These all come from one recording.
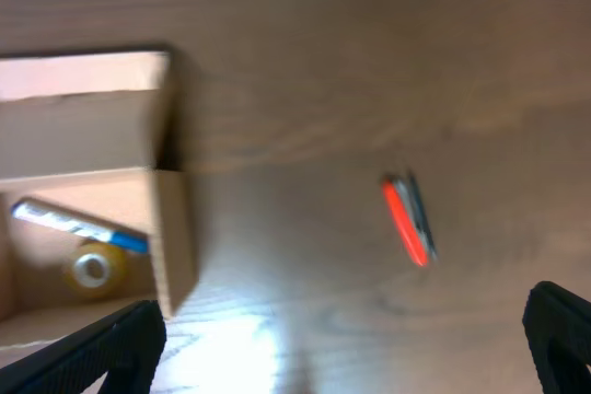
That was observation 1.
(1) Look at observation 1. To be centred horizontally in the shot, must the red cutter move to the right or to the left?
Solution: left
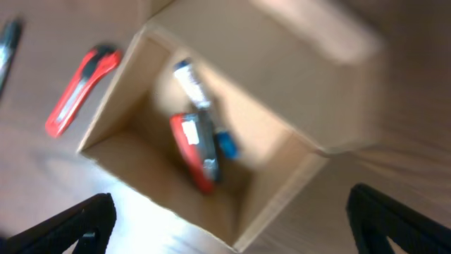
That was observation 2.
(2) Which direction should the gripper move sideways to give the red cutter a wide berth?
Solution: right
